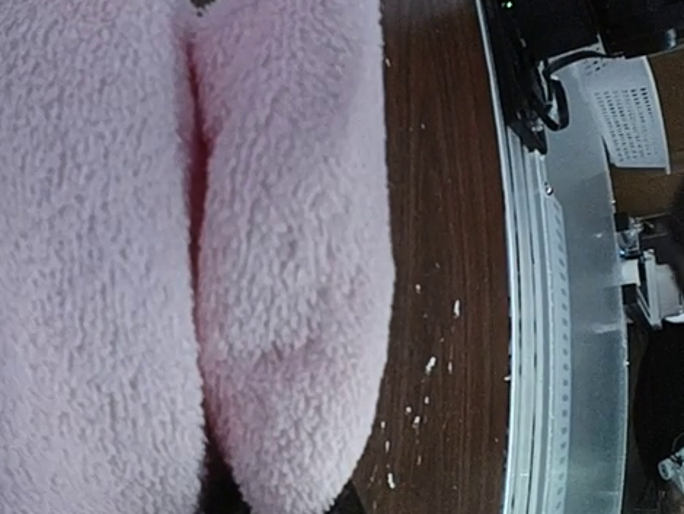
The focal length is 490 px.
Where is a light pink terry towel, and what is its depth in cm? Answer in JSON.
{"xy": [296, 274], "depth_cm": 7.8}
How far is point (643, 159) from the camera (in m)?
0.67
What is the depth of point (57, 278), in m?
0.07
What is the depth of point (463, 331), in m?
0.20
